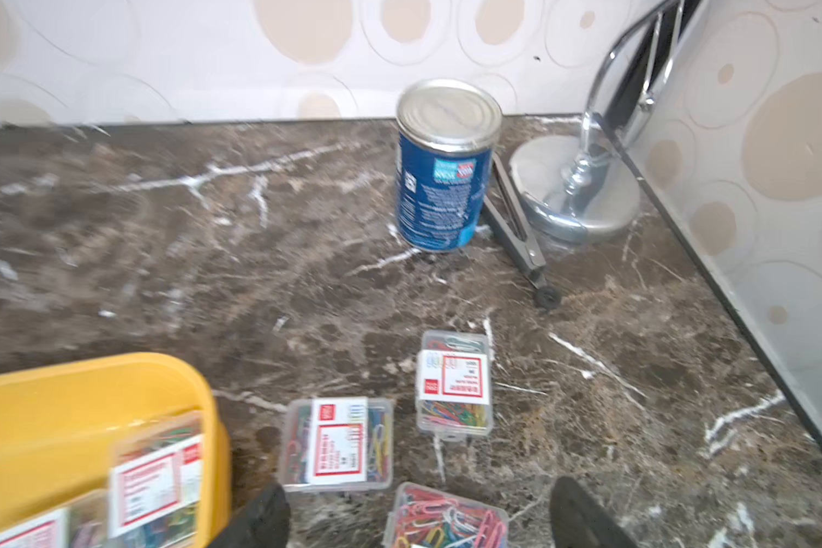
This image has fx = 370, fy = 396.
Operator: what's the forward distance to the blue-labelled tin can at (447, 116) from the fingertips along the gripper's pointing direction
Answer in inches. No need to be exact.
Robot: That'd be 10 in.
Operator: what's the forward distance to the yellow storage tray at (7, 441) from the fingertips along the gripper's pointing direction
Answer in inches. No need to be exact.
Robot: That'd be 4 in.
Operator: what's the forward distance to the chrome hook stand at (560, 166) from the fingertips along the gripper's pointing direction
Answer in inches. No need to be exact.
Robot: That'd be 14 in.
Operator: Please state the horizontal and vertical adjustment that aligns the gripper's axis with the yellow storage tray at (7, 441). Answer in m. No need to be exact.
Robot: You'd move 0.26 m left and 0.09 m down.
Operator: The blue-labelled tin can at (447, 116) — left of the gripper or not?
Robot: No.
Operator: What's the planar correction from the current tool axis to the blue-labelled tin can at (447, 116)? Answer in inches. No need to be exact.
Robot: Shift 1 in right and 3 in up.
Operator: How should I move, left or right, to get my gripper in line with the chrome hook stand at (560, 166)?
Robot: For the chrome hook stand at (560, 166), it's right.
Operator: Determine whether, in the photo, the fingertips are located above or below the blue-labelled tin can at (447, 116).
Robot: In the photo, the fingertips are below the blue-labelled tin can at (447, 116).
